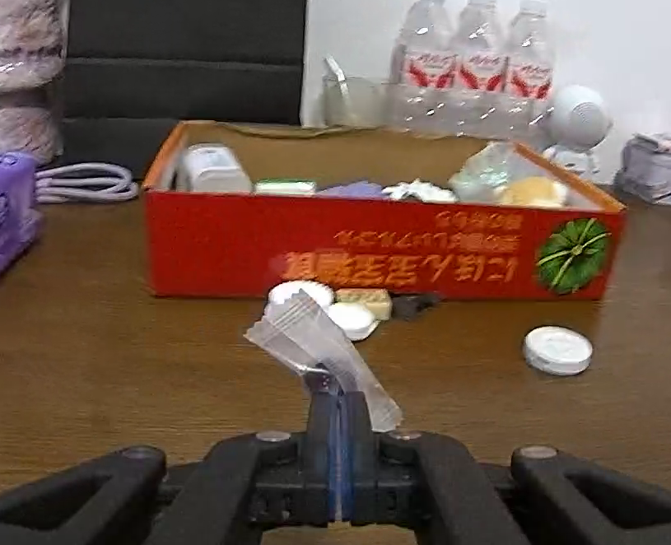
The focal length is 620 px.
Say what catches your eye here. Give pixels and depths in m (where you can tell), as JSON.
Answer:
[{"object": "wooden table", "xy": [54, 388], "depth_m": 0.285}, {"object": "white round lid", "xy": [558, 349], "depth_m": 0.345}, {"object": "red box", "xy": [384, 249], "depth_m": 0.387}, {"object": "small tan block", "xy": [365, 300], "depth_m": 0.380}, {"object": "small clear plastic packet", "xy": [322, 356]}, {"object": "dark clip", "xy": [417, 306], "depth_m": 0.391}]

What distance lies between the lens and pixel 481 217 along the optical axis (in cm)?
38.6

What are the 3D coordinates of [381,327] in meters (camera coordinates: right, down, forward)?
(0.028, 0.033, 0.374)

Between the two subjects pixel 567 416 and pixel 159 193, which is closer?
pixel 567 416

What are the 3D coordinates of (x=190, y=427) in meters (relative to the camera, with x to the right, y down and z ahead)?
(-0.067, 0.072, 0.272)

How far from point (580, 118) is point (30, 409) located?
655 millimetres

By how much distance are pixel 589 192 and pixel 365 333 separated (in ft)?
0.744

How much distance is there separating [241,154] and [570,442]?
40.6 centimetres

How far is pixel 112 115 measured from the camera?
0.595m

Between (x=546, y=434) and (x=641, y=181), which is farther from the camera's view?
(x=641, y=181)

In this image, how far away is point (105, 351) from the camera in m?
0.323

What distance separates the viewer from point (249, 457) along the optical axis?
96mm

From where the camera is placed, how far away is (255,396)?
30.0 cm

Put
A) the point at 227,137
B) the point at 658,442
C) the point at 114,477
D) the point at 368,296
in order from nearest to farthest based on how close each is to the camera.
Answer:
the point at 114,477 < the point at 658,442 < the point at 368,296 < the point at 227,137

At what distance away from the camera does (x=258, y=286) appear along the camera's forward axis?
1.278 feet

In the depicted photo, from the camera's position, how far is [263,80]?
1.967 feet

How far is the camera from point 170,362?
1.049 feet

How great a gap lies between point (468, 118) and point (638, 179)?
258mm
